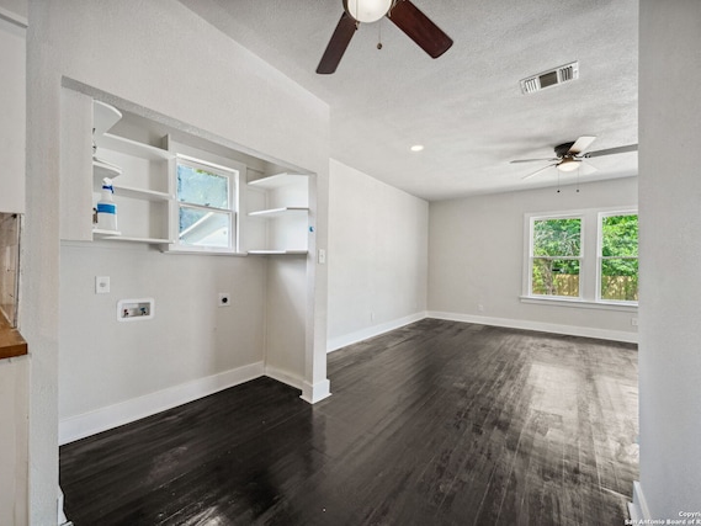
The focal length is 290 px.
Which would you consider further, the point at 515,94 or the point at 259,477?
the point at 515,94

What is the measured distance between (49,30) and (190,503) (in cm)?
225

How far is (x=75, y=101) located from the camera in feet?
4.19

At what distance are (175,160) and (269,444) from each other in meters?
2.28

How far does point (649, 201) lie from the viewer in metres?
1.38

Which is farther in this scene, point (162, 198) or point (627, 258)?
point (627, 258)

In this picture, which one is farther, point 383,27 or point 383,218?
point 383,218

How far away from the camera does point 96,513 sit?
4.46ft

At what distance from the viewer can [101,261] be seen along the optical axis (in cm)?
199

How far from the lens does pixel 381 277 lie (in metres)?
5.23

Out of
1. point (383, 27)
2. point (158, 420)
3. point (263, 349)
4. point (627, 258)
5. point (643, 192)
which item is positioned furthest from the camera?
point (627, 258)

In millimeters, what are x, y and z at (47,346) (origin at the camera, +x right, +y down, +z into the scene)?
(-1276, 352, 1170)

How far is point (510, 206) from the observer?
5926 millimetres

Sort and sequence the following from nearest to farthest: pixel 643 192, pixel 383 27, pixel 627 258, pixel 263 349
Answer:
1. pixel 643 192
2. pixel 383 27
3. pixel 263 349
4. pixel 627 258

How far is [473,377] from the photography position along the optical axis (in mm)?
3281

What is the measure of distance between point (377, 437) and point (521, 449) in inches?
38.1

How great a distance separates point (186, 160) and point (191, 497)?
2.47 metres

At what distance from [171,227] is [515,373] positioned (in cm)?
384

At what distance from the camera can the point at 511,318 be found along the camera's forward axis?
590 centimetres

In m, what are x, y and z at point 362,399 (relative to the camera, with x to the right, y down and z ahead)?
(0.10, 1.24, 2.67)

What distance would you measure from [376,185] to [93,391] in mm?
4417

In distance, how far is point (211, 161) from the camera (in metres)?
2.69

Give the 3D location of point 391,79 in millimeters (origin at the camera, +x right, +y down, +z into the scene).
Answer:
(302, -1401, 2258)
